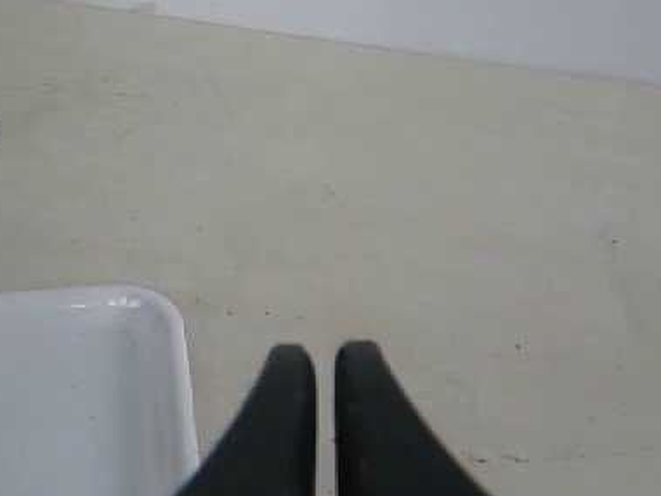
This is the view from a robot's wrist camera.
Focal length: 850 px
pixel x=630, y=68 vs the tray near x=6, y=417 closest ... the tray near x=6, y=417
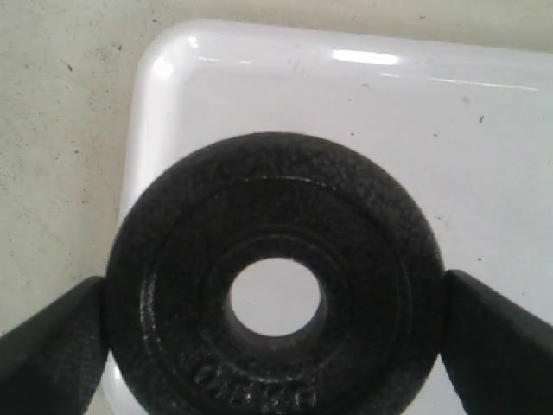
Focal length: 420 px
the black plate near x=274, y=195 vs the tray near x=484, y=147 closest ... the black plate
